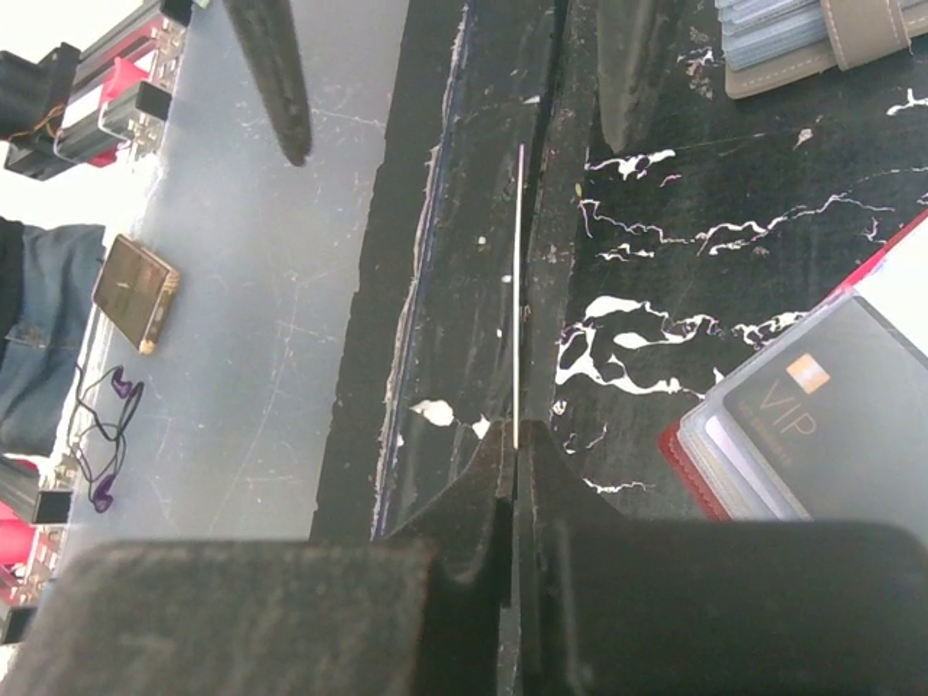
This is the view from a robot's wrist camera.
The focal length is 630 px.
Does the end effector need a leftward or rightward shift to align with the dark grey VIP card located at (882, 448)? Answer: right
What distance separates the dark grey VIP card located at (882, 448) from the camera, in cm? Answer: 17.8
